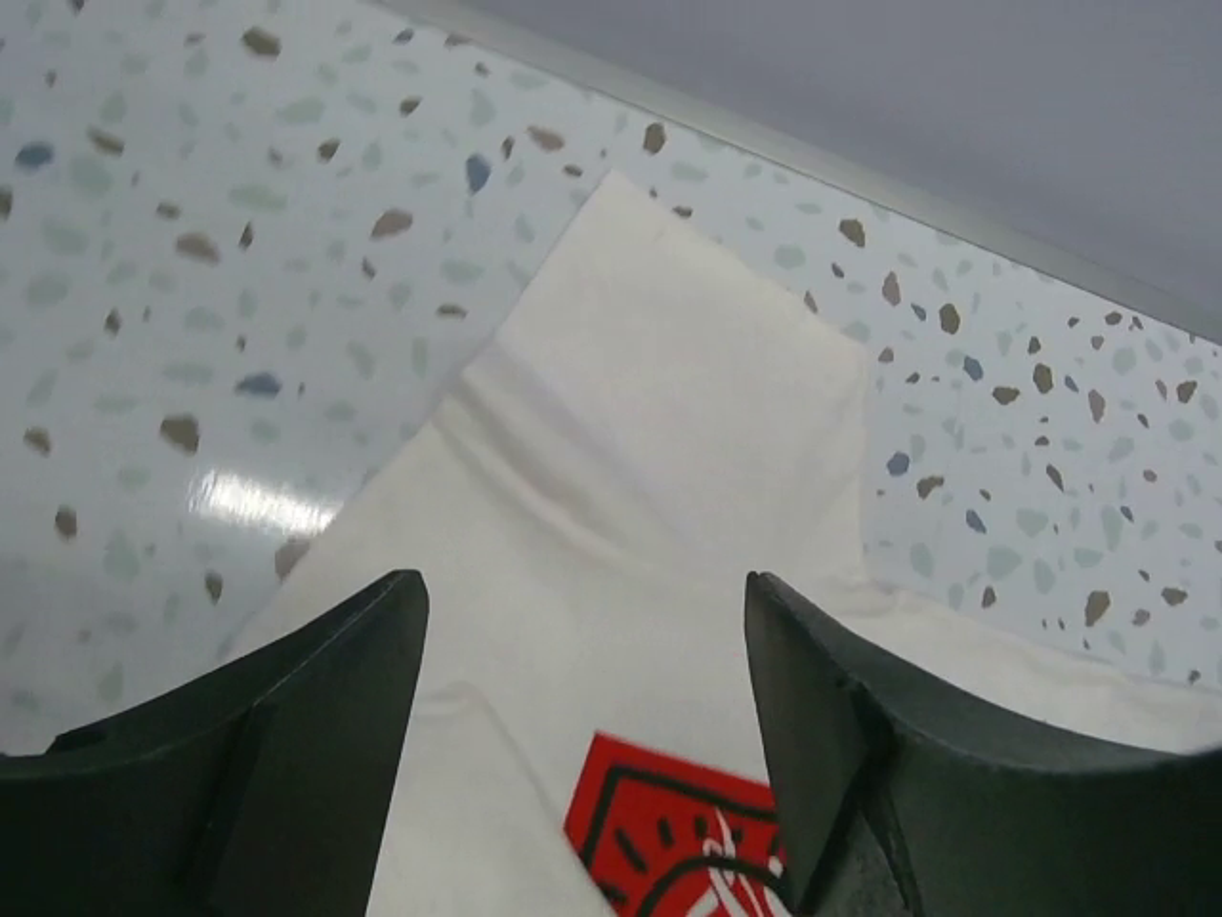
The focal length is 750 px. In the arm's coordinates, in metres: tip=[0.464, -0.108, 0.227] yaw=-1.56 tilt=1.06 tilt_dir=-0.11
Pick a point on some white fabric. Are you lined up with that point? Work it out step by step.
White fabric: pixel (652, 440)
Spot straight below the gripper: (503, 606)
Offset right in the picture ≈ 0.073 m
Offset up in the picture ≈ 0.084 m
Picture right, in the arm's axes = (cos(yaw), sin(yaw)) = (cos(-1.56), sin(-1.56)) = (0.011, -1.000)
Picture up, in the arm's axes = (-sin(yaw), cos(yaw)) = (1.000, 0.011)
Move = offset right × picture right + offset up × picture up = 0.073 × (0.011, -1.000) + 0.084 × (1.000, 0.011) = (0.085, -0.072) m
Goal = tip + move = (0.464, -0.108) + (0.085, -0.072) = (0.549, -0.180) m
Length of the move = √(0.085² + (-0.072)²) = 0.111 m
Lined up (within 0.02 m)? 0.111 ≥ 0.02, so no
